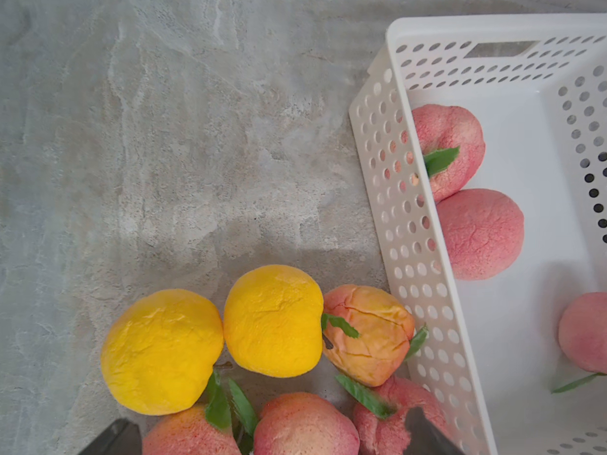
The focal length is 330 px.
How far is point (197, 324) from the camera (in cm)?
18.7
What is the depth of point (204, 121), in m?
0.271
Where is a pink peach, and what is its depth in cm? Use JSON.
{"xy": [480, 217], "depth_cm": 24.1}
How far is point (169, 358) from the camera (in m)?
0.175
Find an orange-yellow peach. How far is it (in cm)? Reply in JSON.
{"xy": [368, 356], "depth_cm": 22.2}
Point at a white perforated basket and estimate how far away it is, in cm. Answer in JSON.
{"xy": [591, 453], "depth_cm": 25.2}
